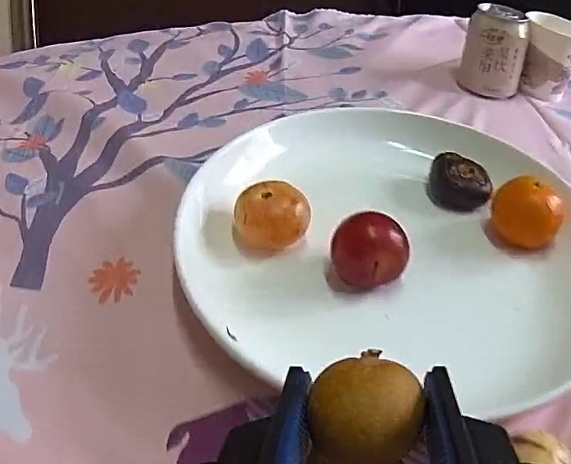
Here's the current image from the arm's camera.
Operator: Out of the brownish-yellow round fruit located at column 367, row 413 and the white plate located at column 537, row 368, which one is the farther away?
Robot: the white plate
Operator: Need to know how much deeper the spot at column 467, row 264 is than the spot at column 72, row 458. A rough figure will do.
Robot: 85 mm
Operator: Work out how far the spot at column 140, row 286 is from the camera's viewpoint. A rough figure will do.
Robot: 281 mm
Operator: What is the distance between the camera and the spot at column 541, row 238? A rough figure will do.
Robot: 282 mm
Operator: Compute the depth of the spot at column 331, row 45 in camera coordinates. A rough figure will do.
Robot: 554 mm
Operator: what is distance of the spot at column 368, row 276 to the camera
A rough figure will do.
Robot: 256 mm
